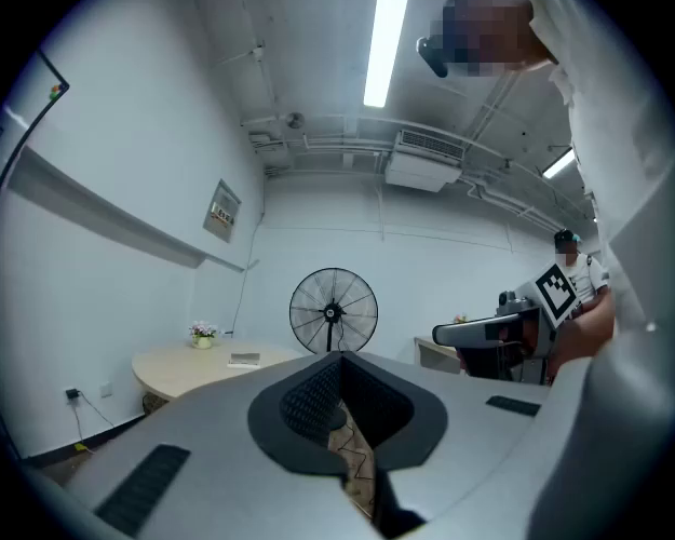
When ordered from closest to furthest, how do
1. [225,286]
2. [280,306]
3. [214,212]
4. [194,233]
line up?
[194,233] → [214,212] → [225,286] → [280,306]

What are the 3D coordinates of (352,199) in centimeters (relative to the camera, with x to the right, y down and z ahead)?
(23.0, -108.3, 236.6)

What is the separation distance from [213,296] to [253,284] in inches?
24.27

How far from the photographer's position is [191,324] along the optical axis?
1224mm

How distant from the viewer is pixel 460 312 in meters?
2.030

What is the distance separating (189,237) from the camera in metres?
1.092

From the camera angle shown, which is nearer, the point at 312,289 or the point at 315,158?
the point at 312,289

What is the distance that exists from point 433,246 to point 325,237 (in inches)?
63.42

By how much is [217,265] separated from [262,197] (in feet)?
4.408

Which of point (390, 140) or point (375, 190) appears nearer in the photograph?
point (390, 140)

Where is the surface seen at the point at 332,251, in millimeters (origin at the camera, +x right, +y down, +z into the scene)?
(-74, -258, 2199)

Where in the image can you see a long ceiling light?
(383, 46)

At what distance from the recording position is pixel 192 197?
1056 mm

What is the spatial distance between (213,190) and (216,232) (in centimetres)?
43.8

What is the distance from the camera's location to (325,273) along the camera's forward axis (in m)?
1.474

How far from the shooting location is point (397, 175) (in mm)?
2089

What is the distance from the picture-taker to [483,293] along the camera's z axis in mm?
2082

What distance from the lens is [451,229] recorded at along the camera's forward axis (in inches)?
89.98
